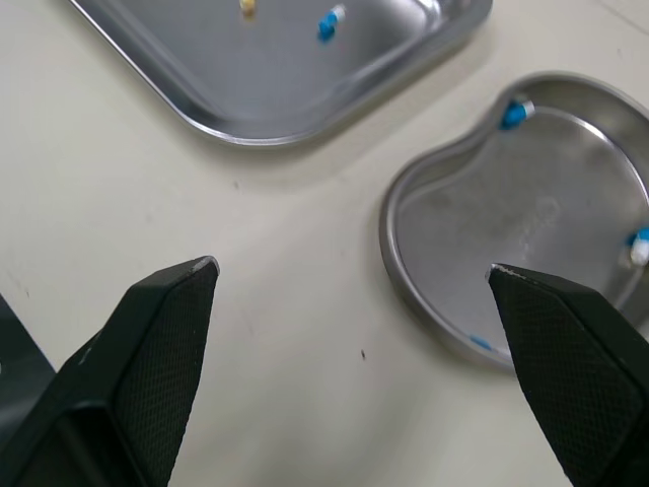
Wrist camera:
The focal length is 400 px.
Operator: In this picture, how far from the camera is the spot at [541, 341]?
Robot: 7.9cm
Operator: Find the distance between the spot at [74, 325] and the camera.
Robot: 15.1cm
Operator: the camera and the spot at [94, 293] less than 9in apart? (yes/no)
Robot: Yes
